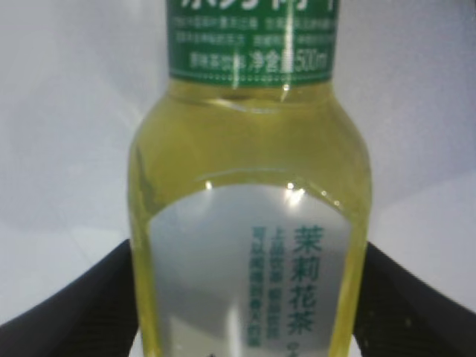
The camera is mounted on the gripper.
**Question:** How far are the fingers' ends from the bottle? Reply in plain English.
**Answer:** Distance from the claw tips to the bottle is estimated at 4.3 cm.

